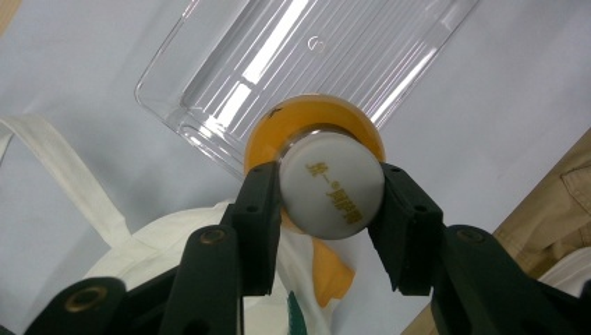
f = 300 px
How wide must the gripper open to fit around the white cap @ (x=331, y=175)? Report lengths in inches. 1.2 inches
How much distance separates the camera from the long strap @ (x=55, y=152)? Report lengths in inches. 9.4 inches
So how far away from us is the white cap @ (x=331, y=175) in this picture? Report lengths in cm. 8.8 centimetres
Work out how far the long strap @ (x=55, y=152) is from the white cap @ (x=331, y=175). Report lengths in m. 0.253 metres
